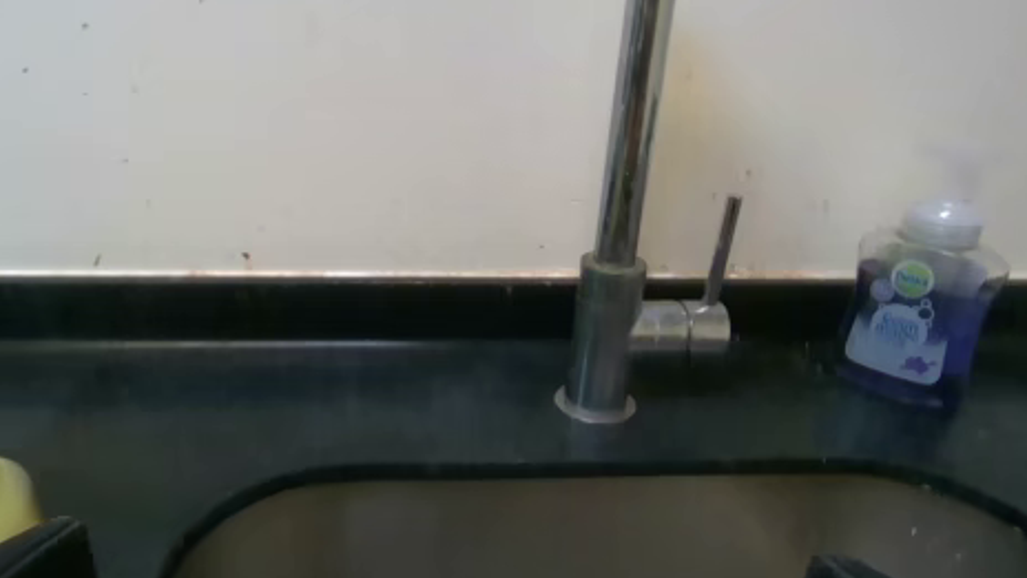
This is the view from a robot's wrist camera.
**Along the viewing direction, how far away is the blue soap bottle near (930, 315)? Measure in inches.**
17.1 in

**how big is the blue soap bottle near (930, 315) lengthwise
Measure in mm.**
125 mm

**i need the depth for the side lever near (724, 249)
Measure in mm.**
425 mm

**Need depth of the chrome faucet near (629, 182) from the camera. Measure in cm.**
37.7 cm

